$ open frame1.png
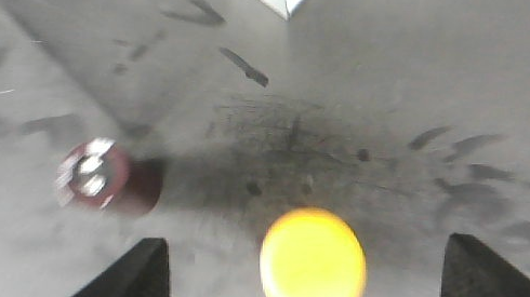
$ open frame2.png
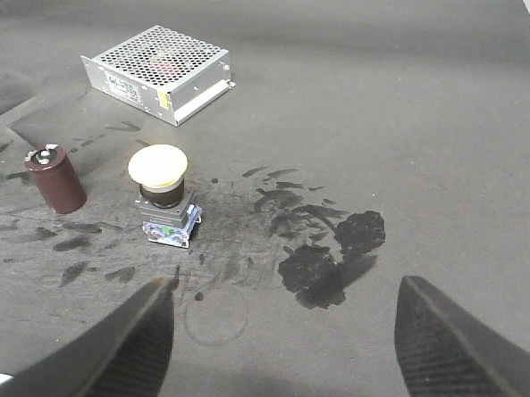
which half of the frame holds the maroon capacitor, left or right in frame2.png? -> left
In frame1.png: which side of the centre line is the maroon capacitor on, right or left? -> left
